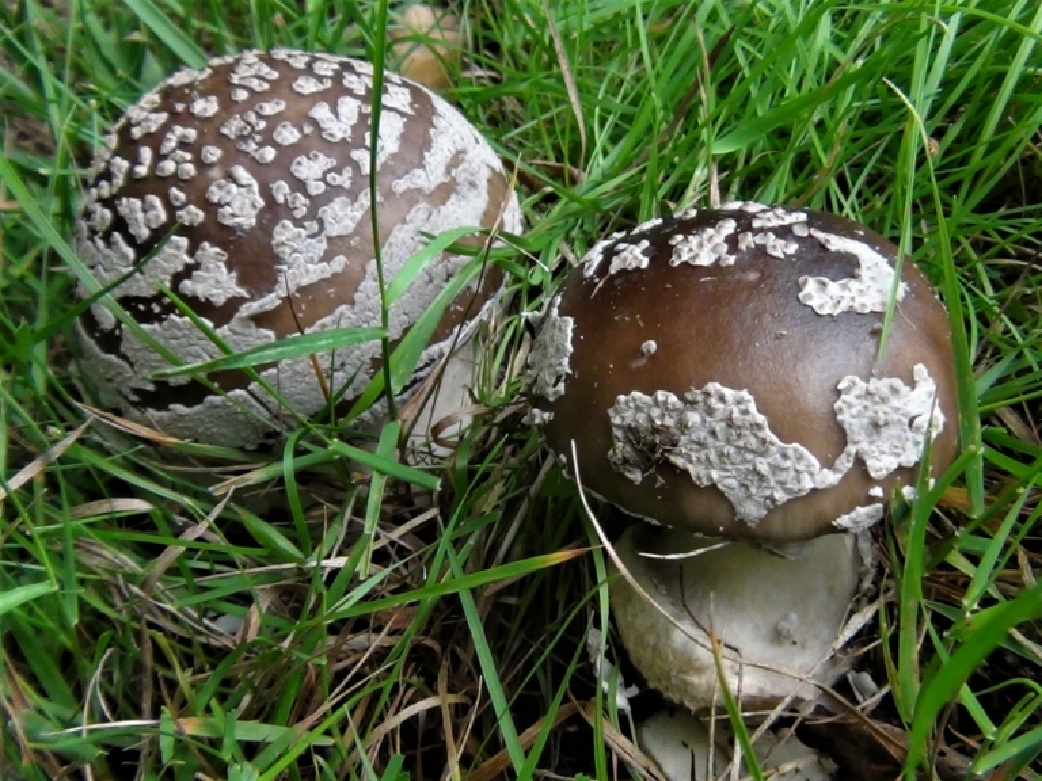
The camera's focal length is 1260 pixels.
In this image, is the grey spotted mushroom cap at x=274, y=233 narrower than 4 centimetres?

Nope

